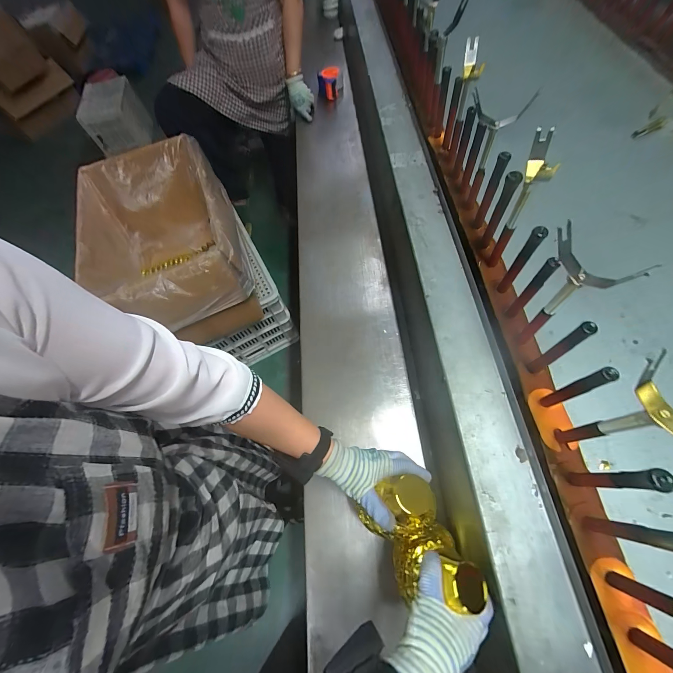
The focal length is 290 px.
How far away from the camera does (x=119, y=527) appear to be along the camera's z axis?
0.685ft

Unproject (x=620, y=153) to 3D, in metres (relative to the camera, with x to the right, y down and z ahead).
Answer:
(0.725, -0.468, 0.742)

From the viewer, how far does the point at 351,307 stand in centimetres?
78.1

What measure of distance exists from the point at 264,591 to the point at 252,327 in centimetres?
89.3

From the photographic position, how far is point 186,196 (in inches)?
46.87

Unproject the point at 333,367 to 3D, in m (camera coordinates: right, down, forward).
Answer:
(-0.008, 0.075, 0.703)

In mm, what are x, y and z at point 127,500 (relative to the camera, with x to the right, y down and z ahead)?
(-158, 124, 220)

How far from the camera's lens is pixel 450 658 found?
0.32 m

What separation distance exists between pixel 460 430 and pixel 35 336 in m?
0.49

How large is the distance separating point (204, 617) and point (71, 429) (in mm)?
482

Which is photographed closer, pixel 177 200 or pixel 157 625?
pixel 157 625

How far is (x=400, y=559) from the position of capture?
0.45 meters

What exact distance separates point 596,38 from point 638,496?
1.25 metres

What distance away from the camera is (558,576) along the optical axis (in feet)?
1.20

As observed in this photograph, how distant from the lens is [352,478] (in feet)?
1.41

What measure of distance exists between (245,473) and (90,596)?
0.45 m

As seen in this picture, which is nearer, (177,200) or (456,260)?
(456,260)

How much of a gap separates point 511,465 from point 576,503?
78 mm

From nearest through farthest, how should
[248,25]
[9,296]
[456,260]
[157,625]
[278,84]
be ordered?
[9,296], [157,625], [456,260], [248,25], [278,84]

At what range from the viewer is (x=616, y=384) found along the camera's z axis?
19.67 inches

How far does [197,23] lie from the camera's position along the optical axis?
112.4cm

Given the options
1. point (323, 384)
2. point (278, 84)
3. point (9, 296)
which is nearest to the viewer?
point (9, 296)

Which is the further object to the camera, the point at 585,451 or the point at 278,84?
the point at 278,84
